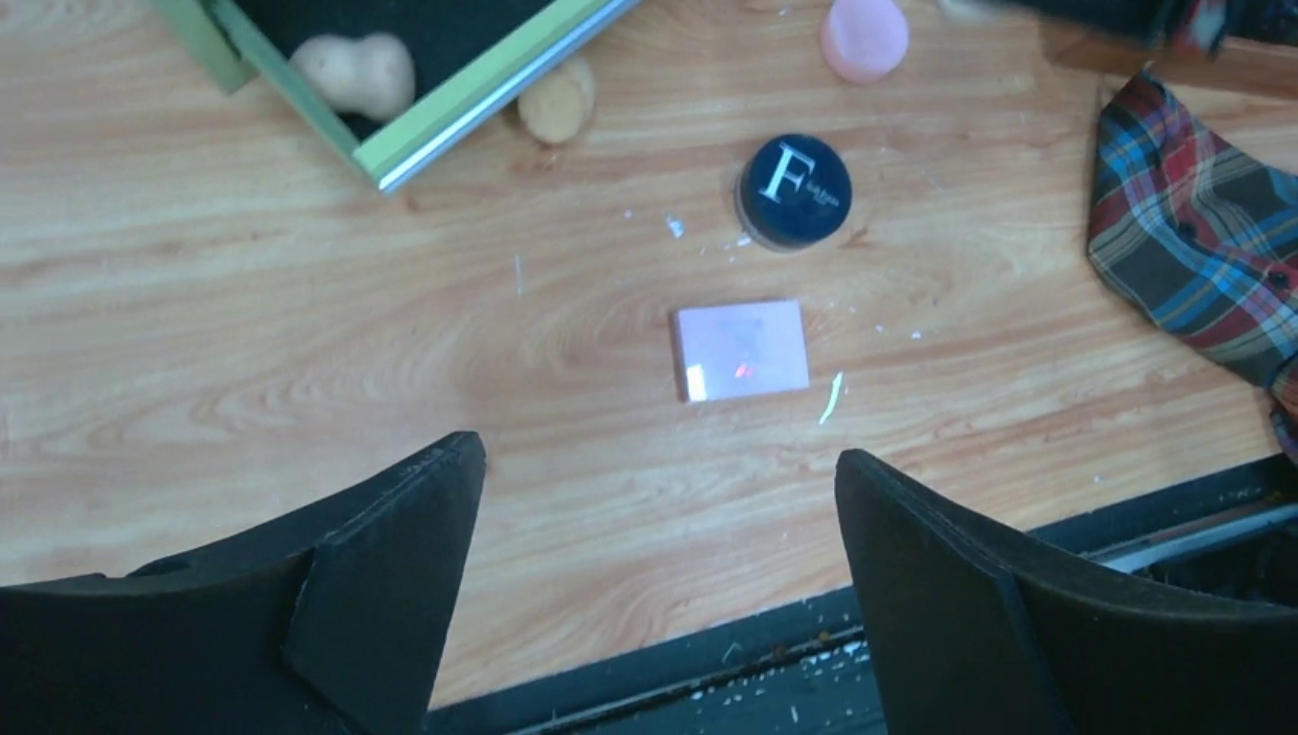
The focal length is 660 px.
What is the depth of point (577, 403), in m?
0.359
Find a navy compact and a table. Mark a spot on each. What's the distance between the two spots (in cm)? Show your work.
Navy compact: at (793, 190), depth ≈ 37.0 cm
Table: at (306, 337), depth ≈ 32.9 cm
Difference in the image plane ≈ 26.6 cm
Depth difference = 37.0 − 32.9 = 4.1 cm
Total distance = √(difference in the image plane² + depth difference²) = √(26.6² + 4.1²) = 26.9 cm
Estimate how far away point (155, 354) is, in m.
0.312
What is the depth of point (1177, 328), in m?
0.442
